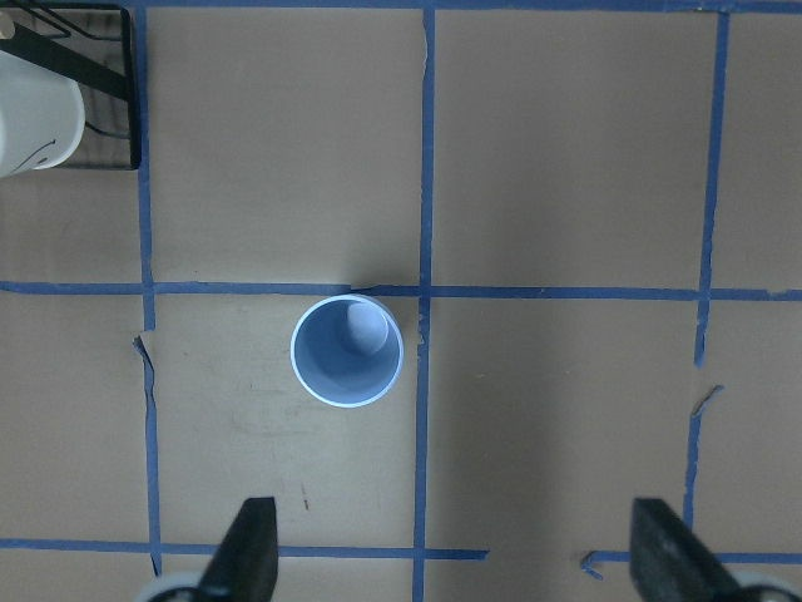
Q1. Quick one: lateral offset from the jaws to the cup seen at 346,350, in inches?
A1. left 2.6 in

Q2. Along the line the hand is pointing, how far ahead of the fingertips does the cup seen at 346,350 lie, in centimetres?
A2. about 34.8 cm

